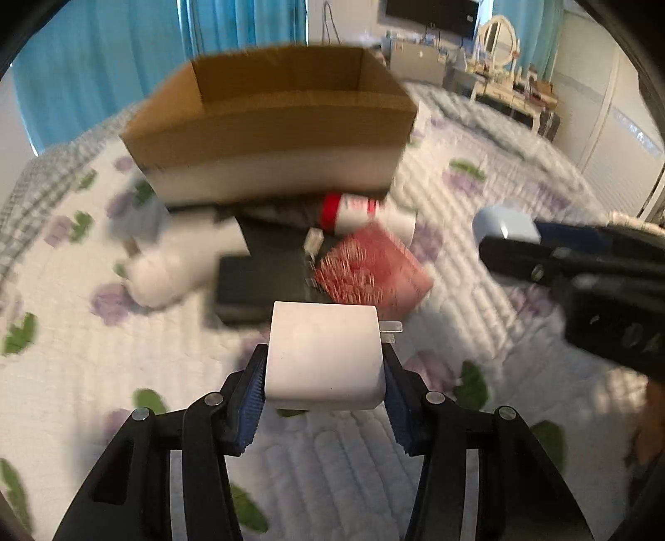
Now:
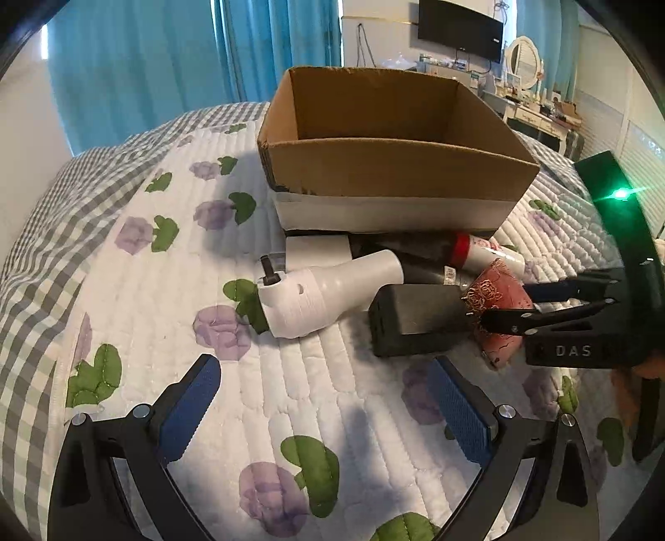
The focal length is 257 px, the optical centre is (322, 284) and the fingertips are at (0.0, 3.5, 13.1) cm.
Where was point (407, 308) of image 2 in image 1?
[234, 276]
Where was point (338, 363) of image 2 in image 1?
[188, 328]
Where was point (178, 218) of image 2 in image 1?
[94, 211]
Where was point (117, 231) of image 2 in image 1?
[46, 229]
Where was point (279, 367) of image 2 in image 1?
[143, 332]
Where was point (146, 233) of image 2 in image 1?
[67, 228]
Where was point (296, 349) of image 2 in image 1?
[160, 317]
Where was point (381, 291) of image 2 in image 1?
[217, 261]
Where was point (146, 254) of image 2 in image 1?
[65, 246]
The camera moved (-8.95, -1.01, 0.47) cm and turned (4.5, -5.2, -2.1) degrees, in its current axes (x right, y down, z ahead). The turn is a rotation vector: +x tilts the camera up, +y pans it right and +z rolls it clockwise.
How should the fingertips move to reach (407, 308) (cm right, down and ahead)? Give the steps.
Same point in image 1: (234, 276)
Lens distortion: small
With the camera's turn undone = (234, 276) rotated by (-4.5, 5.2, 2.1) degrees = (259, 293)
Disparity in x = 259 - 407 = -148 px
Pixels from centre = 259 - 322 = -63 px
Depth = (focal length × move right - pixels from centre × move ahead) / disparity = (257 × (-8.95) - (-63) × 0.47) / (-148) = (-2300.15 - (-29.61)) / (-148) = -2270.54 / (-148) = 15.3 cm
Right of the camera ≈ 5.3 cm
Down from the camera ≈ 1.5 cm
Offset = (right, down, depth) - fingertips = (5.3, 1.5, 15.3) - (0.0, 3.5, 13.1) = (5.3, -2.0, 2.2) cm
Would closing now pinch that exact spot? no
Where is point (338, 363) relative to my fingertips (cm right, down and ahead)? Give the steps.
Same point in image 1: (188, 328)
Lens distortion: too large to triangulate
Depth by eye ≈ 15.8 cm
Right of the camera ≈ 1.1 cm
Down from the camera ≈ 5.0 cm
Offset = (right, down, depth) - fingertips = (1.1, 5.0, 15.8) - (0.0, 3.5, 13.1) = (1.1, 1.5, 2.7) cm
Would closing now pinch that exact spot? no
